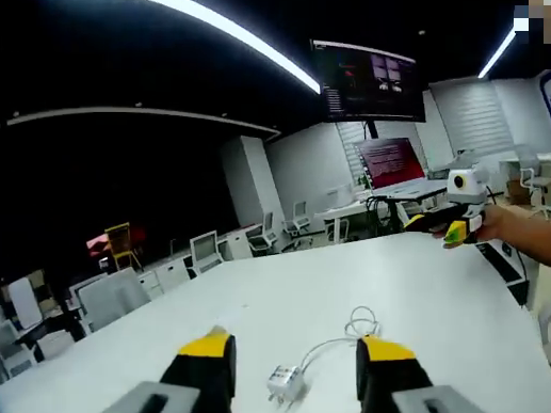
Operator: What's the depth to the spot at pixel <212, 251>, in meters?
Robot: 2.723 m
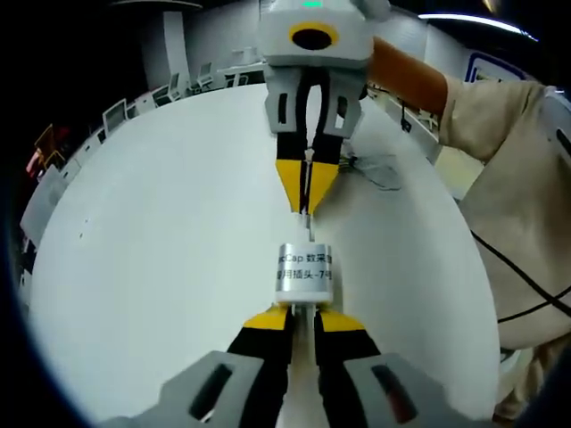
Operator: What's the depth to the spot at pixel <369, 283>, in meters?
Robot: 0.141 m
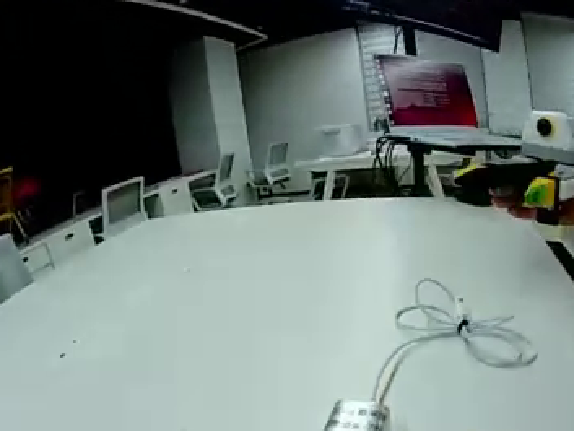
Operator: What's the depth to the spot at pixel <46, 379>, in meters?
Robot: 0.308 m
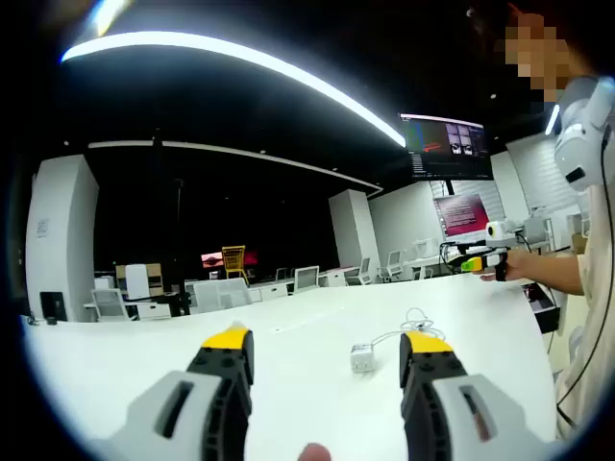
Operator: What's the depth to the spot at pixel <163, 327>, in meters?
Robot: 0.560 m
